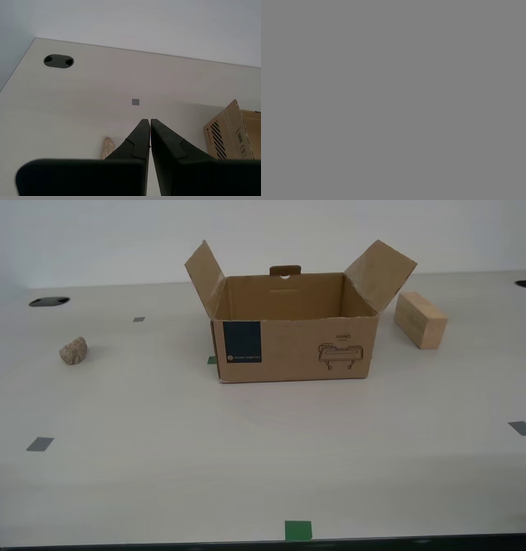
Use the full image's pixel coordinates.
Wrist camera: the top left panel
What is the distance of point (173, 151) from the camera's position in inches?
2.49

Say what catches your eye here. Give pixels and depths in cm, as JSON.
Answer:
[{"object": "rock", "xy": [108, 147], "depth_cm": 40.2}]

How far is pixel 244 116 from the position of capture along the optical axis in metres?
0.428

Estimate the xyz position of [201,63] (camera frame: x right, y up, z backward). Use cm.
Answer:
(26.6, 14.4, -63.6)

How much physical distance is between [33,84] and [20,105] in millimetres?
76

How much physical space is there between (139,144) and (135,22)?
54.0 centimetres

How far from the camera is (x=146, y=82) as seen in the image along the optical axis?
1.784 feet

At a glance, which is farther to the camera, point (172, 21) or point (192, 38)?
point (192, 38)

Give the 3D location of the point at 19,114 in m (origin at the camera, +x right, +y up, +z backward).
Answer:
(-0.307, -0.039, -0.429)

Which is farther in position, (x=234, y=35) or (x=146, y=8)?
(x=234, y=35)

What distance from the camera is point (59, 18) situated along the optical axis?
0.524 meters

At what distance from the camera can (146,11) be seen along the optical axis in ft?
1.651

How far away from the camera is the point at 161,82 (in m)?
0.554

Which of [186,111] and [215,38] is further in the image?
[215,38]

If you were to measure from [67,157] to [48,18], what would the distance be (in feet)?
1.467

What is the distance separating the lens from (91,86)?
50.7 centimetres

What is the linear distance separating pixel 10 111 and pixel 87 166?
1.675ft

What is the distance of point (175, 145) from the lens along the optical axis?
0.068 m
